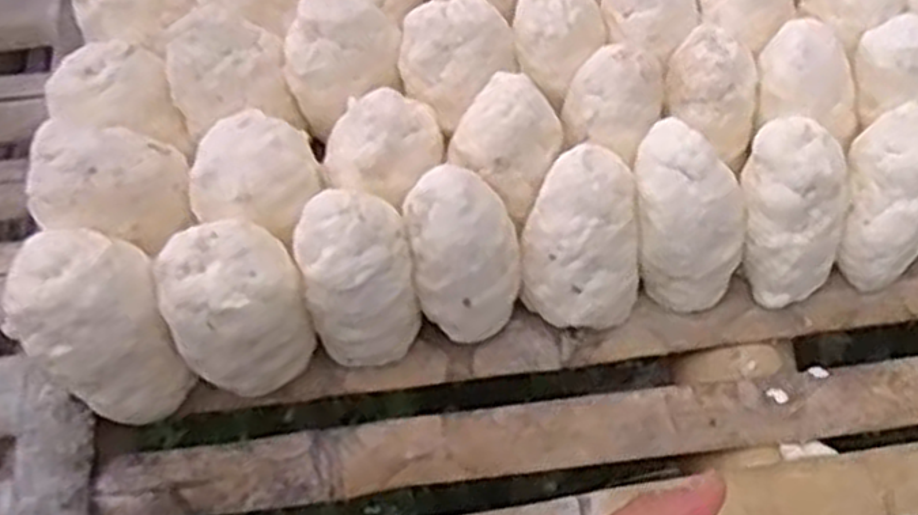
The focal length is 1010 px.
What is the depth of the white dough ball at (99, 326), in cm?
57.2
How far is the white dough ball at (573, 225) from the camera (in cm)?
62.9
